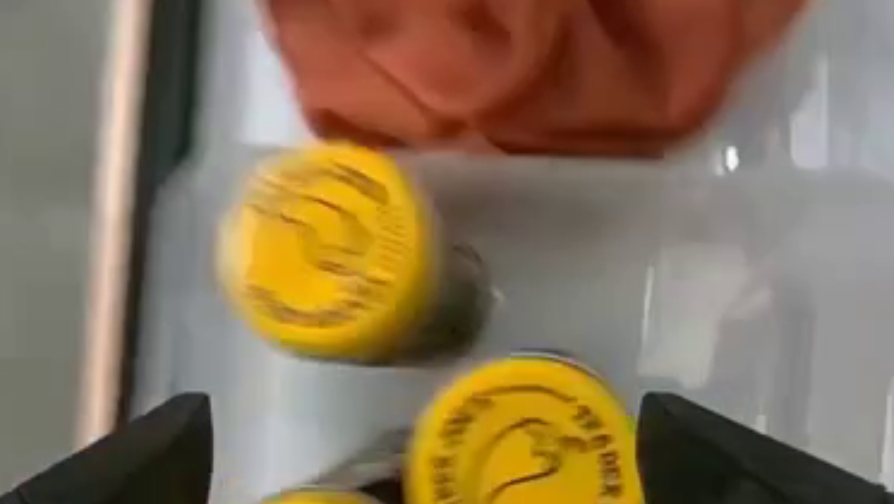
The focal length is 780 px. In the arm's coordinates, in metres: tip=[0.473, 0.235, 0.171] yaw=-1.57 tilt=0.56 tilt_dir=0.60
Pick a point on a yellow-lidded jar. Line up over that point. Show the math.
Yellow-lidded jar: at (348, 279)
Going straight down, the gripper lands at: (495, 417)
Offset right in the picture ~ -0.030 m
Offset up in the picture ~ 0.028 m
Picture right, in the arm's axes = (cos(yaw), sin(yaw)) = (cos(-1.57), sin(-1.57)) = (0.001, -1.000)
Picture up, in the arm's axes = (-sin(yaw), cos(yaw)) = (1.000, 0.001)
Move = offset right * picture right + offset up * picture up = -0.030 * (0.001, -1.000) + 0.028 * (1.000, 0.001) = (0.028, 0.030) m
Goal = tip + move = (0.473, 0.235) + (0.028, 0.030) = (0.501, 0.265) m
Distance to move = sqrt(0.028**2 + 0.030**2) = 0.041 m
Lined up before the move (within 0.02 m)? 0.041 >= 0.02, so no
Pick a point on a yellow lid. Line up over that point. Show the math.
Yellow lid: at (526, 495)
Going straight down, the gripper lands at: (495, 417)
Offset right in the picture ~ 0.005 m
Offset up in the picture ~ -0.015 m
Picture right, in the arm's axes = (cos(yaw), sin(yaw)) = (cos(-1.57), sin(-1.57)) = (0.001, -1.000)
Picture up, in the arm's axes = (-sin(yaw), cos(yaw)) = (1.000, 0.001)
Move = offset right * picture right + offset up * picture up = 0.005 * (0.001, -1.000) + (-0.015) * (1.000, 0.001) = (-0.015, -0.005) m
Goal = tip + move = (0.473, 0.235) + (-0.015, -0.005) = (0.458, 0.230) m
Distance to move = sqrt((-0.015)**2 + (-0.005)**2) = 0.016 m
Lined up before the move (within 0.02 m)? 0.016 < 0.02, so yes
